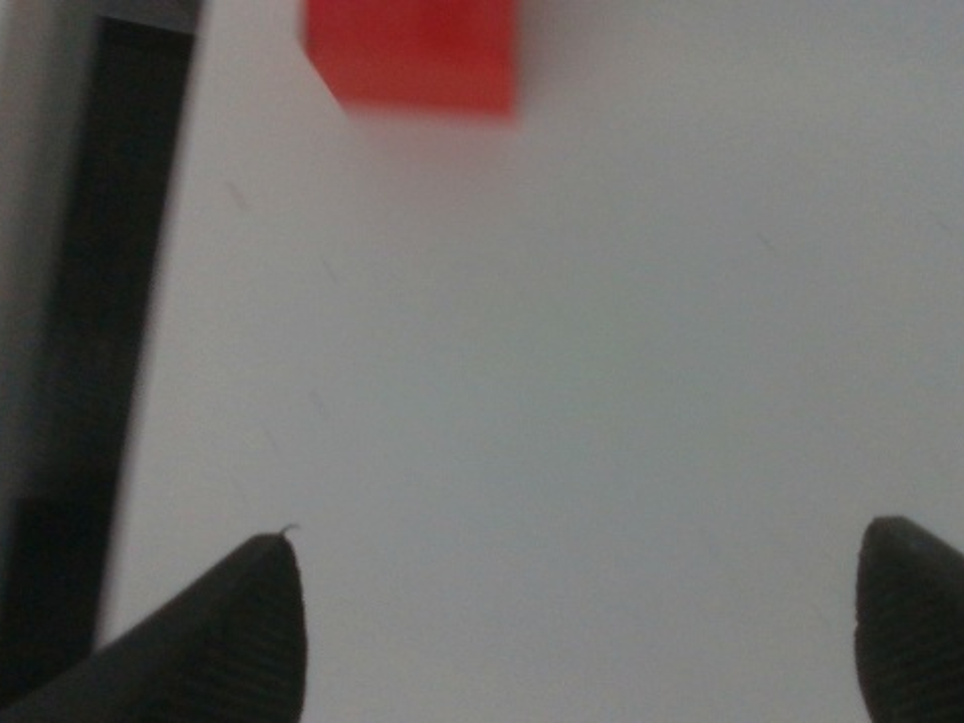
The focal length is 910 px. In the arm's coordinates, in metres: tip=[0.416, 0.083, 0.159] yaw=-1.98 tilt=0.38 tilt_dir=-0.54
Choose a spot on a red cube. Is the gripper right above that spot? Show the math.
Red cube: pixel (414, 57)
Going straight down, the gripper lands at: (544, 457)
Error right in the image ≈ -0.028 m
Error up in the image ≈ 0.105 m
Image right, in the arm's axes = (cos(yaw), sin(yaw)) = (cos(-1.98), sin(-1.98)) = (-0.398, -0.917)
Image up, in the arm's axes = (-sin(yaw), cos(yaw)) = (0.917, -0.398)
Move = error right * image right + error up * image up = -0.028 * (-0.398, -0.917) + 0.105 * (0.917, -0.398) = (0.107, -0.016) m
Goal = tip + move = (0.416, 0.083) + (0.107, -0.016) = (0.523, 0.067) m
Distance to move = sqrt(0.107^2 + (-0.016)^2) = 0.108 m
Lined up (within 0.02 m)? 0.108 >= 0.02, so no
